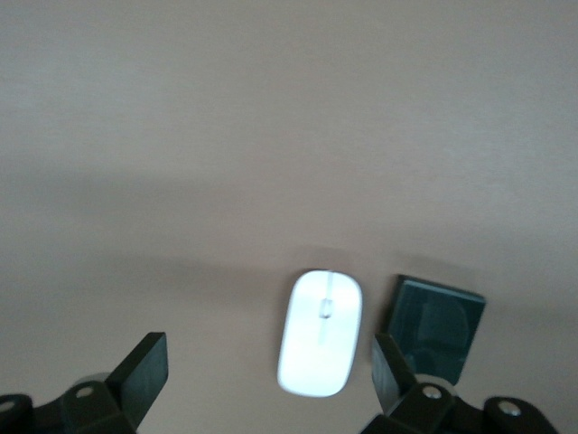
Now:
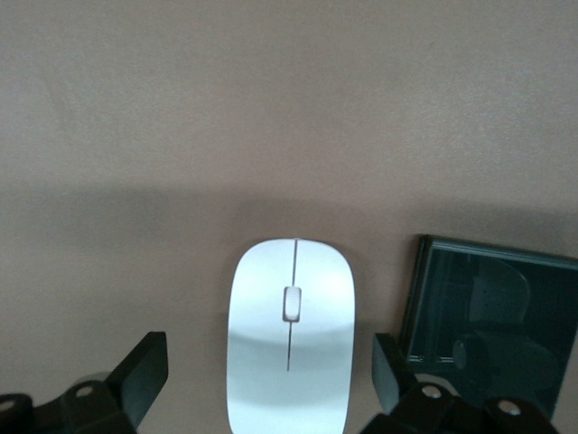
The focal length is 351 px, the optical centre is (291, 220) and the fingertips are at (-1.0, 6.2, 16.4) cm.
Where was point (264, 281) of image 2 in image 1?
[311, 294]
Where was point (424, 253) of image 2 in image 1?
[399, 287]
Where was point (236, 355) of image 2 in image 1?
[290, 334]
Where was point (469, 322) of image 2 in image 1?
[418, 340]
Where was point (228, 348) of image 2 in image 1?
[285, 330]
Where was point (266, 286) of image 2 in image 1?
[312, 296]
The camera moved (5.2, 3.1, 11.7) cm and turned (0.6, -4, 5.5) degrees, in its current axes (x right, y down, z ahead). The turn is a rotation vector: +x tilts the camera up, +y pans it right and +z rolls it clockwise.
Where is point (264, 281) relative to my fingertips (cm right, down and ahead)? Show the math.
In image 1: (311, 294)
Lens distortion: small
Corrected for the turn = (311, 294) rotated by (-0.6, 4, -5.5) degrees = (343, 295)
Parallax in x = 343 − 264 = 79 px
Pixels from centre = 343 − 291 = 52 px
Depth = (focal length × move right − pixels from centre × move ahead) ÷ parallax = (351 × 5.2 − 52 × 11.7) ÷ 79 = (1825.2 − 608.4) ÷ 79 = 1216.8 ÷ 79 = 15.4 cm
Right of the camera = (x − centre x) × depth ÷ focal length = (264 − 291) × 15.4 ÷ 351 = -1.2 cm
Down from the camera = (y − centre y) × depth ÷ focal length = (281 − 220) × 15.4 ÷ 351 = 2.7 cm
Offset = (right, down, depth) − fingertips = (-1.2, 2.7, 15.4) − (-1.0, 6.2, 16.4) = (-0.2, -3.5, -1.0) cm
Would the fingertips close on that exact spot? no
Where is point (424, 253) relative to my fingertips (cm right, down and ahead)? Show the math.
In image 1: (399, 287)
Lens distortion: small
Corrected for the turn = (399, 287) rotated by (-0.6, 4, -5.5) degrees = (433, 280)
Parallax in y = 280 − 253 = 27 px
Pixels from centre = 280 − 220 = 60 px
Depth = (focal length × move down − pixels from centre × move ahead) ÷ parallax = (351 × 3.1 − 60 × 11.7) ÷ 27 = (1088.1 − 702) ÷ 27 = 386.1 ÷ 27 = 14.3 cm
Right of the camera = (x − centre x) × depth ÷ focal length = (424 − 291) × 14.3 ÷ 351 = 5.4 cm
Down from the camera = (y − centre y) × depth ÷ focal length = (253 − 220) × 14.3 ÷ 351 = 1.3 cm
Offset = (right, down, depth) − fingertips = (5.4, 1.3, 14.3) − (-1.0, 6.2, 16.4) = (6.4, -4.9, -2.1) cm
Would the fingertips close on that exact spot? no
